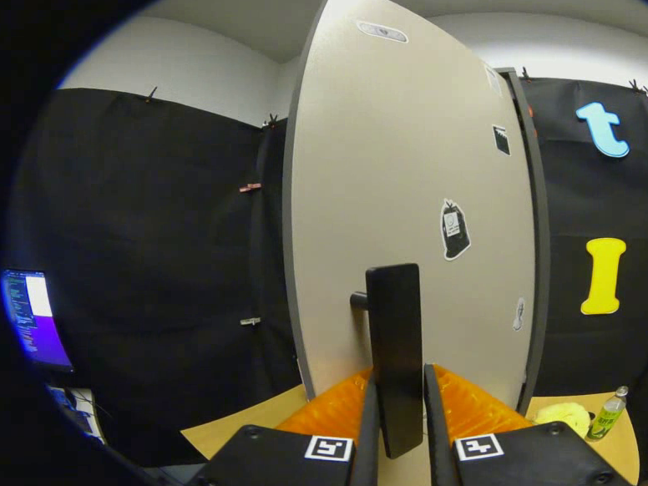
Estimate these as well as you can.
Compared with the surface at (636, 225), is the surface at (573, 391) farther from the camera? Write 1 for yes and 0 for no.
1
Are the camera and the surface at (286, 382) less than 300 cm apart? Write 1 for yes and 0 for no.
1
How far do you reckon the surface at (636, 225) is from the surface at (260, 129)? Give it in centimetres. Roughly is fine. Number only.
184
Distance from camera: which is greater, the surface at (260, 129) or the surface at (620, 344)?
surface at (260, 129)
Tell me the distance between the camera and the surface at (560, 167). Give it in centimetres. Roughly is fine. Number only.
61
